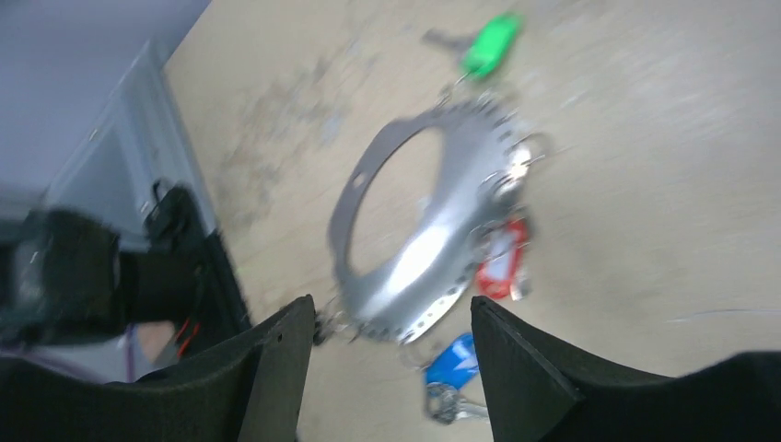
> For the blue tag, what's the left/right correction for the gripper?
1: 35 millimetres left 2: 35 millimetres right
2: 35 millimetres right
> Distance of the blue tag from the lens?
1: 242 millimetres 2: 432 millimetres
1: 242 millimetres
